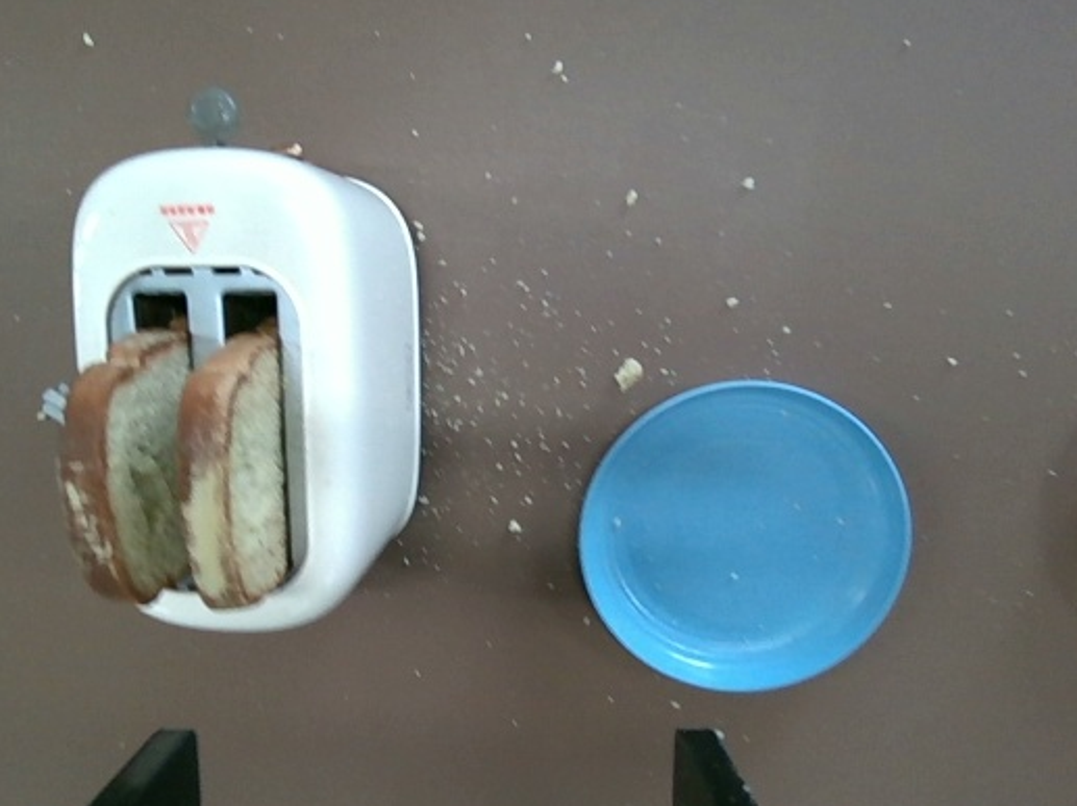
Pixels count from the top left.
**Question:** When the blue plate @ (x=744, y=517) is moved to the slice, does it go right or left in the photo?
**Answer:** Left.

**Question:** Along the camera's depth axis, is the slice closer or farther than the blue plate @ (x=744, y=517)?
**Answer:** Closer.

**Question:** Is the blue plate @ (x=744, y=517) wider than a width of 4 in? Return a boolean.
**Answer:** True

